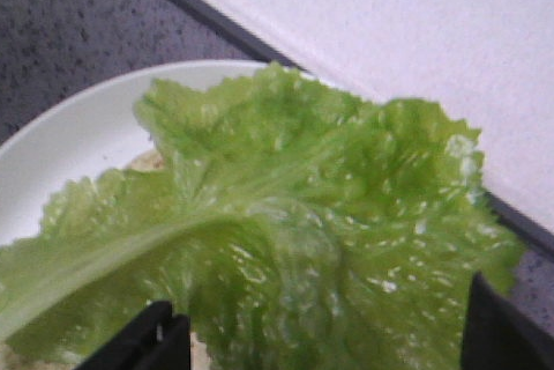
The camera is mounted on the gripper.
Query: How far is the lettuce at pixel (292, 244) in front of your fingers, counting only the gripper's forward direction? (Unit: m) Digits only.
Result: 0.05
